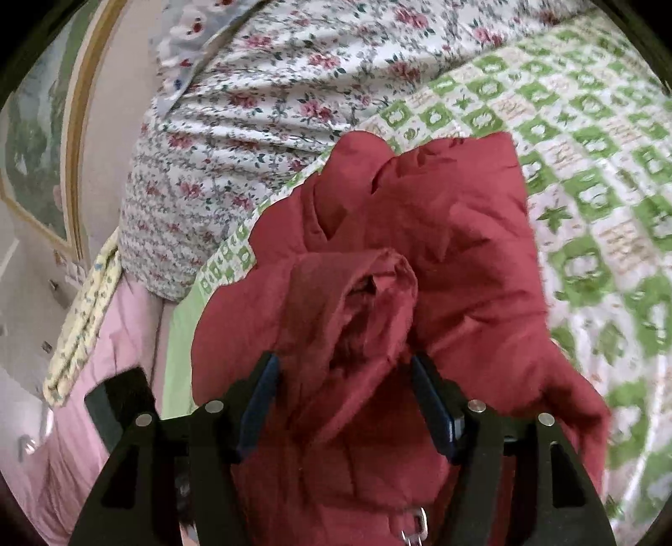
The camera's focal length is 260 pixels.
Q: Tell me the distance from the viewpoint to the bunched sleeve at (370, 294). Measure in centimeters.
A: It's roughly 12.5 cm from the lens.
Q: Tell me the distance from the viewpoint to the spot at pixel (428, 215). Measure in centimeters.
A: It's roughly 13.6 cm from the lens.
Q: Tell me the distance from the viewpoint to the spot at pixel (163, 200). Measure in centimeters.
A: It's roughly 43.3 cm from the lens.
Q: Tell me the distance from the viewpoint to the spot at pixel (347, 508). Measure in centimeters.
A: It's roughly 11.9 cm from the lens.
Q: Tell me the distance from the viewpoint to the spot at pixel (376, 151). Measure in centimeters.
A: It's roughly 25.0 cm from the lens.
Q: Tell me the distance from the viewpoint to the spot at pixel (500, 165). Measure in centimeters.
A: It's roughly 12.7 cm from the lens.
